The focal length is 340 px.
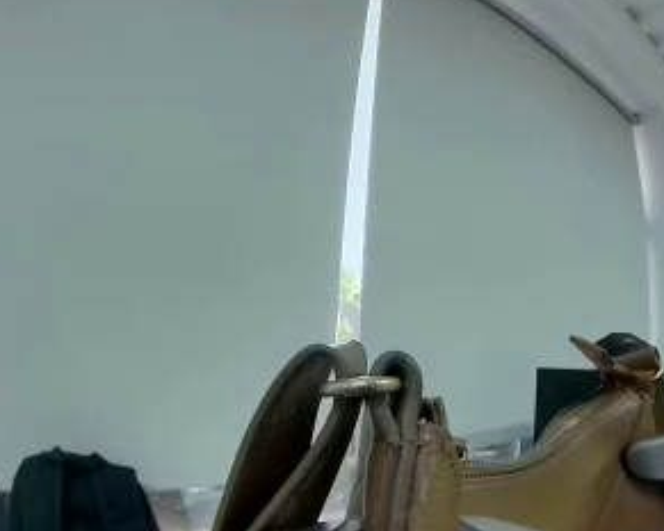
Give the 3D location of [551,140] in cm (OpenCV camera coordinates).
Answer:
(86.6, -56.4, 125.4)

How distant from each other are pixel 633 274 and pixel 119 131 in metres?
2.091

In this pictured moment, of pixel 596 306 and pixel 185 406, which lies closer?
pixel 185 406

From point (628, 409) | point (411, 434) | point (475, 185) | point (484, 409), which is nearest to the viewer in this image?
point (411, 434)

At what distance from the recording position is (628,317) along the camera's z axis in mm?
1288

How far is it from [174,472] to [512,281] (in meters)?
1.105

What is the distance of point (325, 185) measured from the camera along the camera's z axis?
903 millimetres

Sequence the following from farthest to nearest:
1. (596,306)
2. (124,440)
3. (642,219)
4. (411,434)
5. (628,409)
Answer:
(642,219) > (596,306) > (124,440) > (628,409) > (411,434)

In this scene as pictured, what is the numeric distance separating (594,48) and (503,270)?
1411 millimetres

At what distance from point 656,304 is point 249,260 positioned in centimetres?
197.6

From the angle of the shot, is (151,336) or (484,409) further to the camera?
(484,409)

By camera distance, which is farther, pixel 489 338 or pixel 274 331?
pixel 489 338

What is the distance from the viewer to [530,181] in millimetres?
1157

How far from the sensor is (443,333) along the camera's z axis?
91.8 cm

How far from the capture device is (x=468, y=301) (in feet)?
3.172

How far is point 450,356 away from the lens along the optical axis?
35.91 inches

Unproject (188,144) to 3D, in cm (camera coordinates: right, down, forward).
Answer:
(-33.6, -28.8, 81.6)

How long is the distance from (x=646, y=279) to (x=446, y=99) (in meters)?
1.467

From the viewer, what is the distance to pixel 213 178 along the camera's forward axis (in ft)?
2.694

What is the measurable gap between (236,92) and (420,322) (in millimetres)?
765

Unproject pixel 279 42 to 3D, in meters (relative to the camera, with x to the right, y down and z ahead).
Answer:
(-0.161, -0.625, 0.941)

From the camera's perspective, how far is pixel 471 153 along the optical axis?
1078mm

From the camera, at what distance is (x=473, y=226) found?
3.355 ft
